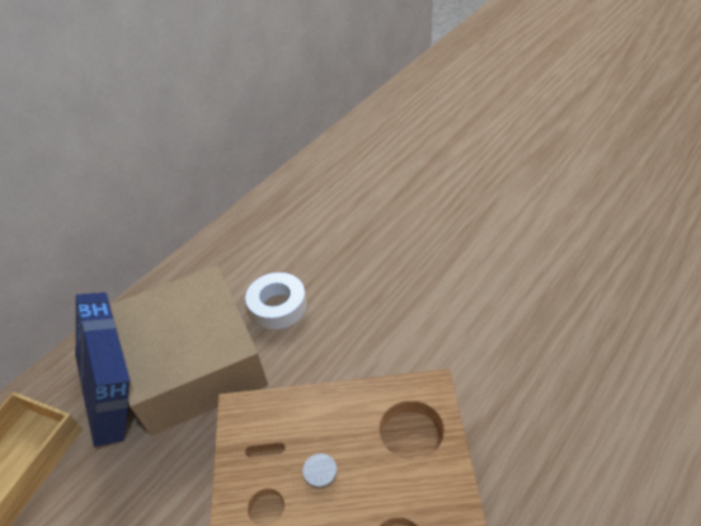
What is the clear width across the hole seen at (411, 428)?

Around 5.0 centimetres.

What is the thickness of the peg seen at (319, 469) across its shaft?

Around 2.5 centimetres.

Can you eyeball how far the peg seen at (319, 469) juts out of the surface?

Around 0.6 centimetres.

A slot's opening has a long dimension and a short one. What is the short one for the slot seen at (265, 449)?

Around 1.0 centimetres.

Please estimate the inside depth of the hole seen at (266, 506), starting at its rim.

Around 1.1 centimetres.

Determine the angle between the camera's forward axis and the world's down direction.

Around 44°.

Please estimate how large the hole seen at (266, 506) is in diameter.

Around 2.7 centimetres.

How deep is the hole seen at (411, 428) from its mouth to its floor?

Around 1.9 centimetres.

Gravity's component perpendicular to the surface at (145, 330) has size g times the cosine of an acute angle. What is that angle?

Around 0°.

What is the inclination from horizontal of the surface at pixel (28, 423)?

Around 0°.

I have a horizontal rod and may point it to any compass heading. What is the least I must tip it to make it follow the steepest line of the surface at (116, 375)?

Around 24°.

